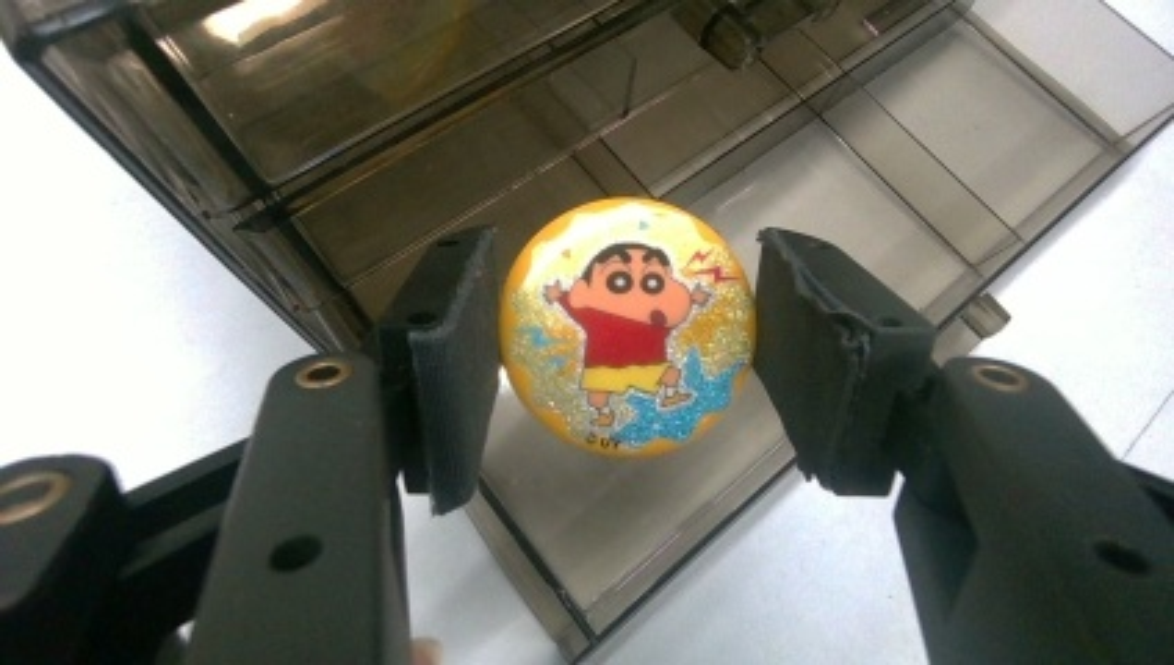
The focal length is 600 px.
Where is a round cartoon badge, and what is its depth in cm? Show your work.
Position in the image: (624, 300)
Edge pixels: (628, 200), (628, 455)
Apparent span = 455 - 200 = 255 px
True span: about 4.5 cm
Depth = focal length * true span / apparent span = 600 * 4.5 / 255 = 10.6 cm
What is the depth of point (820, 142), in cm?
18.2
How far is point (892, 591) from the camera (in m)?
0.139
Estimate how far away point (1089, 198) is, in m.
0.182
